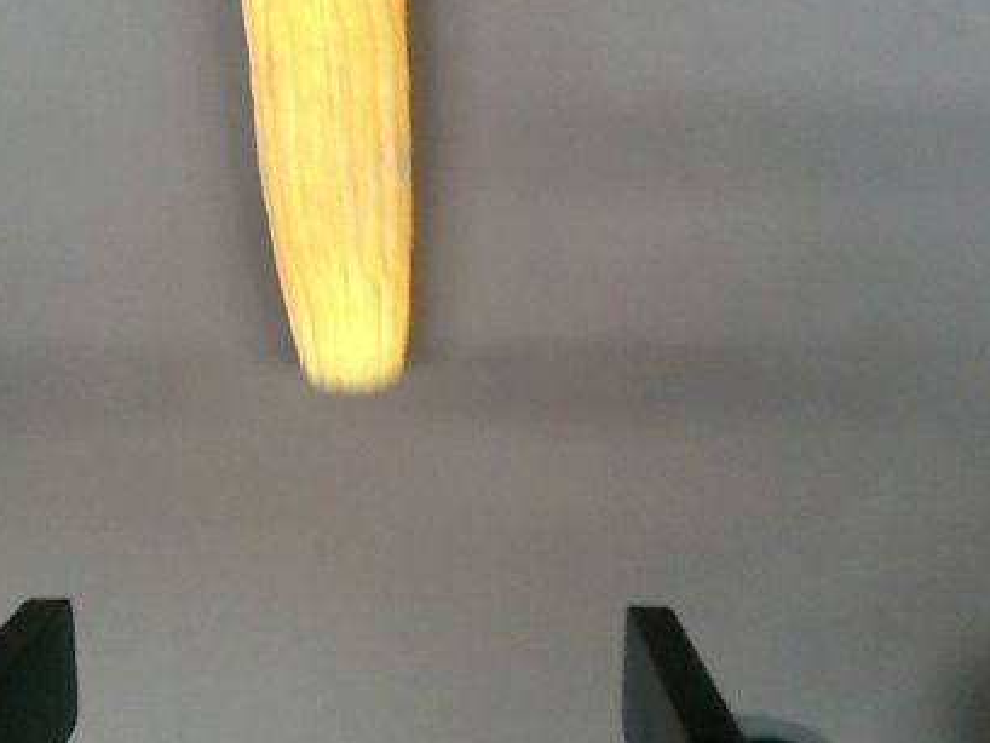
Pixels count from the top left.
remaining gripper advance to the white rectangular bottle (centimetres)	Can't see any white rectangular bottle
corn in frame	Yep
